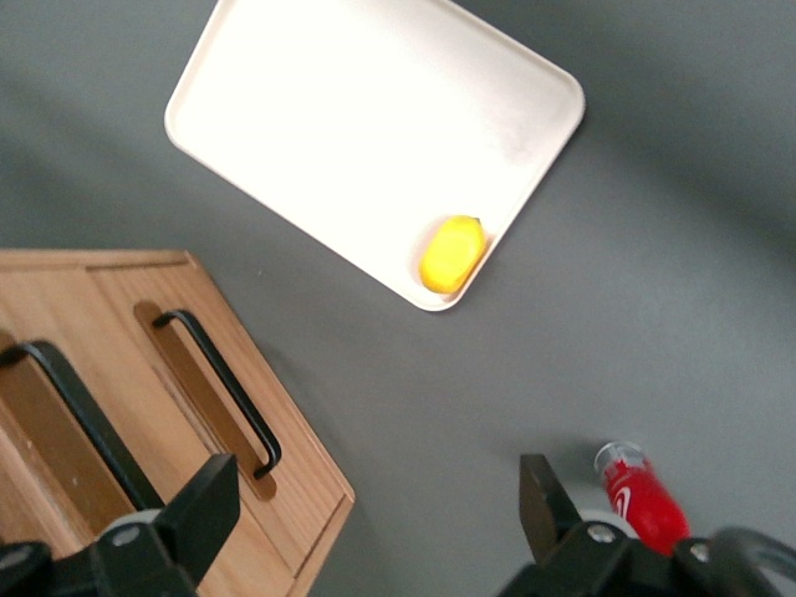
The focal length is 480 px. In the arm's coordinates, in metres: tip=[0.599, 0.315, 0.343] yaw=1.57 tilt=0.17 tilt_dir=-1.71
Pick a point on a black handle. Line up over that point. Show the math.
Black handle: pixel (189, 320)
Spot straight below the gripper: (452, 312)
Error right in the image ≈ -0.220 m
Error up in the image ≈ 0.010 m
Image right, in the arm's axes = (cos(yaw), sin(yaw)) = (cos(1.57), sin(1.57)) = (0.001, 1.000)
Image up, in the arm's axes = (-sin(yaw), cos(yaw)) = (-1.000, 0.001)
Move = error right × image right + error up × image up = -0.220 × (0.001, 1.000) + 0.010 × (-1.000, 0.001) = (-0.010, -0.220) m
Goal = tip + move = (0.599, 0.315) + (-0.010, -0.220) = (0.589, 0.095) m
Length of the move = √((-0.010)² + (-0.220)²) = 0.220 m
Lined up before moving (within 0.02 m)? 0.220 ≥ 0.02, so no
